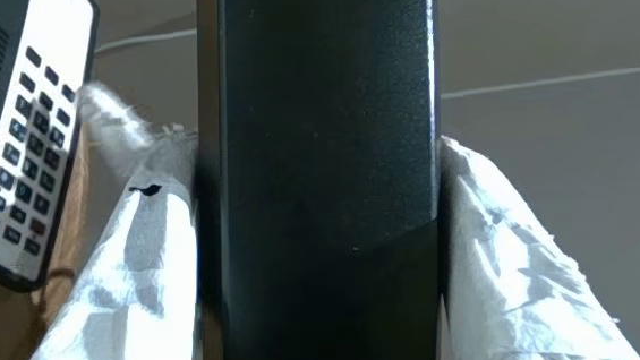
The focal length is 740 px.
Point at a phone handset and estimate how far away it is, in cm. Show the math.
Location: (320, 61)
Opposite edges: (199, 175), (437, 171)
Apparent size = sqrt((437 - 199)**2 + (175 - 171)**2) = 238 px
Actual size ~ 3.7 cm
Distance = focal length * actual size / apparent size = 740 * 3.7 / 238 = 11.5 cm
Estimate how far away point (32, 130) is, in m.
0.44
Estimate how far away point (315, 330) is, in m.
0.11
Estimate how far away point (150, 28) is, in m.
0.93
